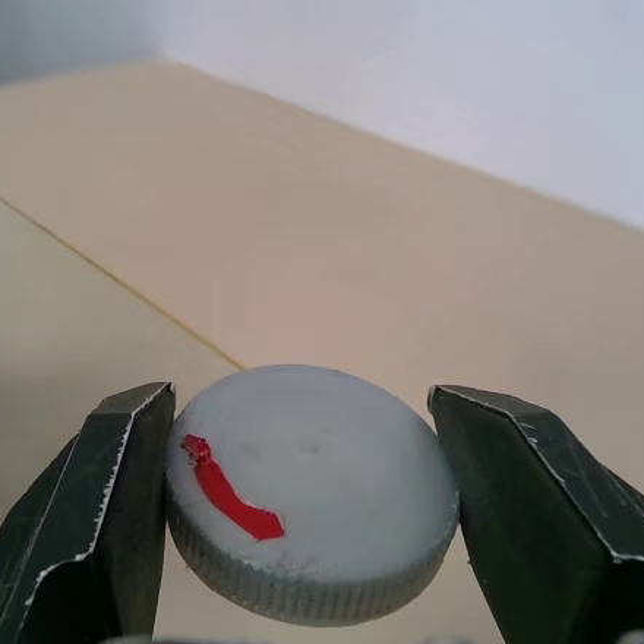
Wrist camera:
### Would a 1.3 inches slot accommodate the lid widthwise? Return a boolean.
False

### Find the depth of the lid. No need to be exact.
3 inches.

